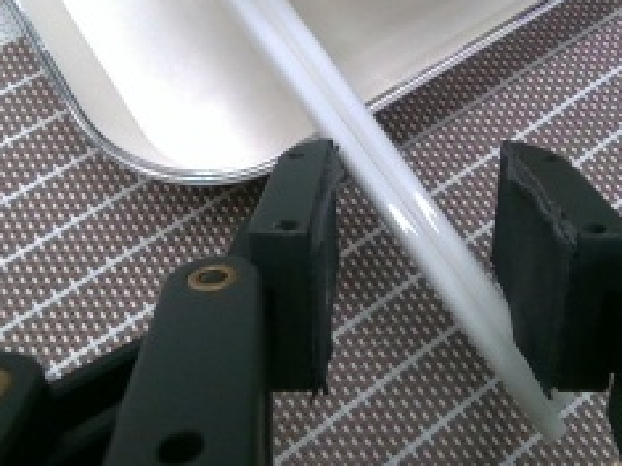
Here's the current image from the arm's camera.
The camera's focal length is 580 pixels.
Which lies at the greater depth: the point at (17, 41) or the white stick at (377, 152)?
The point at (17, 41)

how far away is the point at (355, 27) from the camera in this shot
13.7cm

Depth estimate for the point at (78, 149), please.
13.4cm

